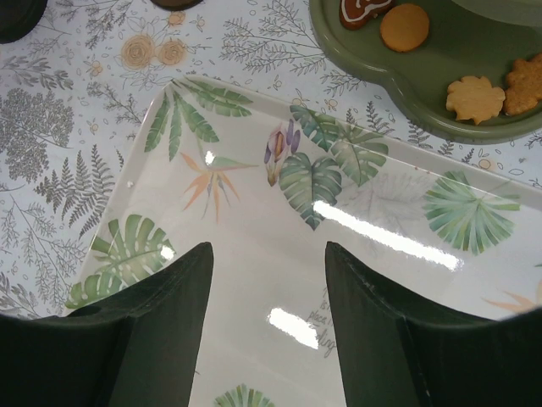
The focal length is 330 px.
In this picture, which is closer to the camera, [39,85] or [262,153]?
[262,153]

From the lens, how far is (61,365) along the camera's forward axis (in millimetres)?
49

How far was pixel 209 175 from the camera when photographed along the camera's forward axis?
0.32 m

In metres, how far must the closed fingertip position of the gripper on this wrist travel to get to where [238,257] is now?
0.16

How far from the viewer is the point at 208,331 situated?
0.30 m

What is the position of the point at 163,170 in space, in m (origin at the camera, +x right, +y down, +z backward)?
(-0.108, -0.037, -0.332)

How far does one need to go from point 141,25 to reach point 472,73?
1.092ft

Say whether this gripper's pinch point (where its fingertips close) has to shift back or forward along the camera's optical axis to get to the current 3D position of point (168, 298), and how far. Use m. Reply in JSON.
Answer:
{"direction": "back", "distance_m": 0.062}

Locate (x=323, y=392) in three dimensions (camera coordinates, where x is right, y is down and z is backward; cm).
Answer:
(4.4, 15.6, -27.9)

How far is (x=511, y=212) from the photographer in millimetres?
265

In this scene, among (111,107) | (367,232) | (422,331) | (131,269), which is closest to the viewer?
(422,331)

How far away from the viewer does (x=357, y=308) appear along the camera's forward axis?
9.4 centimetres

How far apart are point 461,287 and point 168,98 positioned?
31.8 cm

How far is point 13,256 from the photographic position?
14.30 inches

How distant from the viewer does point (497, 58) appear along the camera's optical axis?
0.28 meters

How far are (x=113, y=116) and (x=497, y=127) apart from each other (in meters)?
0.36

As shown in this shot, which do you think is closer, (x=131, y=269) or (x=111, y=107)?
(x=131, y=269)

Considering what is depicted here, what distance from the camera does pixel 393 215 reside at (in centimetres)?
28.3

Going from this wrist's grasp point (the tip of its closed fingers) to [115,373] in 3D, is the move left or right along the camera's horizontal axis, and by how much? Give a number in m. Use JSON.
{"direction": "left", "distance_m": 0.027}

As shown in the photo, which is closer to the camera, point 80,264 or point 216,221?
point 216,221

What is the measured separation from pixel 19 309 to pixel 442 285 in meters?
0.42

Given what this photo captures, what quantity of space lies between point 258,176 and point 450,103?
0.17 metres

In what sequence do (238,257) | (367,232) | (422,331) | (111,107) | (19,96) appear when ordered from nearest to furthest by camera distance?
(422,331) → (367,232) → (238,257) → (111,107) → (19,96)

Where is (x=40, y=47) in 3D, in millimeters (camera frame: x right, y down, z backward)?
(-270, -187, -384)

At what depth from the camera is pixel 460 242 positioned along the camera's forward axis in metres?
0.27

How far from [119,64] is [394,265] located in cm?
34.7

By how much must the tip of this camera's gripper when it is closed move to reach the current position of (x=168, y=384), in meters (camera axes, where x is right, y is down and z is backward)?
(-0.026, 0.028, 0.062)
